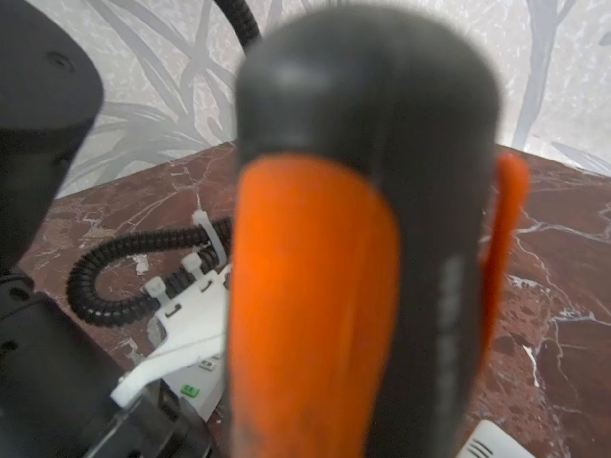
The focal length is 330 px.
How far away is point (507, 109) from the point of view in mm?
469

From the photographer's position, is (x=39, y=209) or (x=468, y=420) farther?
(x=468, y=420)

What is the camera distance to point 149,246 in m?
0.154

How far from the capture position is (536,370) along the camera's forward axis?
0.208m

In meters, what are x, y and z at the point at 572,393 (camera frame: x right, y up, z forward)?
(0.160, -0.092, 0.195)

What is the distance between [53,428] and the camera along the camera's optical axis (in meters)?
0.101

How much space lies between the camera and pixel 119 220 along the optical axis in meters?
0.403

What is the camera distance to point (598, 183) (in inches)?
14.03

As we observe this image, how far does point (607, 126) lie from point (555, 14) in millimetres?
143

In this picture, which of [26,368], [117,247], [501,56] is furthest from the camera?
[501,56]

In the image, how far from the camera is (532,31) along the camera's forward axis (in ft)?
1.339

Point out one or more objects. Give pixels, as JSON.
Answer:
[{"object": "orange-handled screwdriver", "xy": [318, 299]}]

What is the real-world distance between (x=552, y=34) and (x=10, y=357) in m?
0.558

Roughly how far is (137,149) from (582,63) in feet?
2.148

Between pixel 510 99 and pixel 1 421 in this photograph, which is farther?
pixel 510 99

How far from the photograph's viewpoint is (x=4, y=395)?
99 mm

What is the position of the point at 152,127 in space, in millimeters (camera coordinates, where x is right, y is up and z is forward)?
(-262, 164, 573)

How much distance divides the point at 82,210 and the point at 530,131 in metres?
0.615
